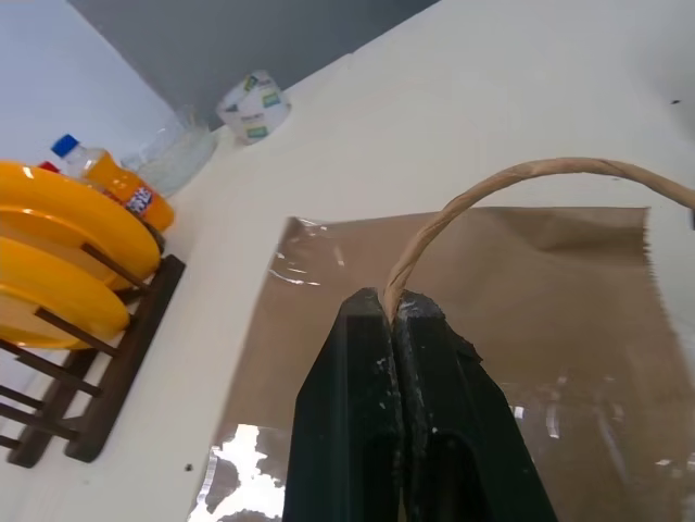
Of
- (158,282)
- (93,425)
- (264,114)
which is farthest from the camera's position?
(264,114)

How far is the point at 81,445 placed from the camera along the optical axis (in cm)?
33.0

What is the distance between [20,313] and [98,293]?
0.218 ft

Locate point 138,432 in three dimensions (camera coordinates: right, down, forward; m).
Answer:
(-0.162, 0.131, 0.328)

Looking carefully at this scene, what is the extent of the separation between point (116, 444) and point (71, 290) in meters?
0.126

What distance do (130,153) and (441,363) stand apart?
75.3 centimetres

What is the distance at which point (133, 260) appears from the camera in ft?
1.343

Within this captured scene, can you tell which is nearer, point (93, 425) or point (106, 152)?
point (93, 425)

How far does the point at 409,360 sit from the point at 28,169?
39.2 centimetres

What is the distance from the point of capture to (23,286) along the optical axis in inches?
12.36

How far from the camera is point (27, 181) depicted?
341mm

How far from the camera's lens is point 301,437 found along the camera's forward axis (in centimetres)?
6.2

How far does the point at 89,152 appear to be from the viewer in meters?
0.492

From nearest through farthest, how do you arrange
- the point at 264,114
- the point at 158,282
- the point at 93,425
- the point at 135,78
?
the point at 93,425 → the point at 158,282 → the point at 264,114 → the point at 135,78

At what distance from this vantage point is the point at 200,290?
40.9 centimetres

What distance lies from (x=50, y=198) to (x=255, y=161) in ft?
0.776

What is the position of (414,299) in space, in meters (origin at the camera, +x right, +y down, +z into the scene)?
(0.013, 0.007, 0.084)

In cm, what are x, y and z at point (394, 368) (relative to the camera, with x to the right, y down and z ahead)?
(0.7, 1.7, 6.8)

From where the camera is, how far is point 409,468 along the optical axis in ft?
0.203

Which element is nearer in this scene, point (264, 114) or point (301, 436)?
point (301, 436)

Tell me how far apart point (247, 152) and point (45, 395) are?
13.97 inches

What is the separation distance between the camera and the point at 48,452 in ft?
1.249

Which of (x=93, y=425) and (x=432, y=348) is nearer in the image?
(x=432, y=348)
